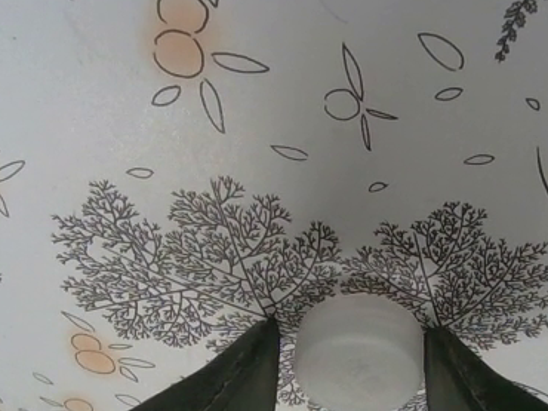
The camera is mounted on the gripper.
(1) What is the current distance between the fingertips and the small round white plastic cap?
1. 1 centimetre 2. 2 centimetres
Solution: 1
